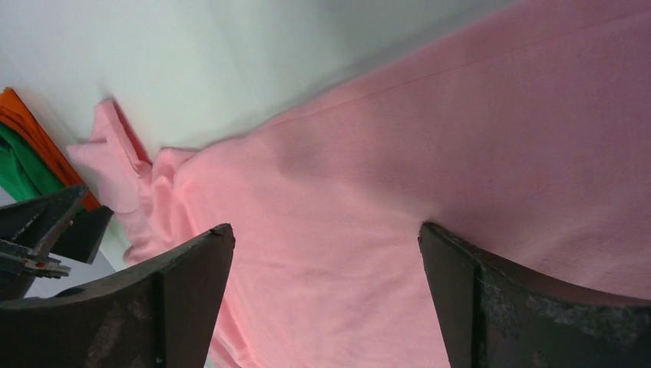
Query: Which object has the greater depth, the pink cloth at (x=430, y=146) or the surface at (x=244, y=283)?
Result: The surface at (x=244, y=283).
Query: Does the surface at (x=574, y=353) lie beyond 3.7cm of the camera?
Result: Yes.
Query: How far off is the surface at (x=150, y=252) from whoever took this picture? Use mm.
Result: 421mm.
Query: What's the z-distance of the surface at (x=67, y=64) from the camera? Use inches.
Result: 11.3in.
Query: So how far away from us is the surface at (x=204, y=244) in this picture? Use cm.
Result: 11.3cm.
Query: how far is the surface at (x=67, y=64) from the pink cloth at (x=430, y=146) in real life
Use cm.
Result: 32.4cm.
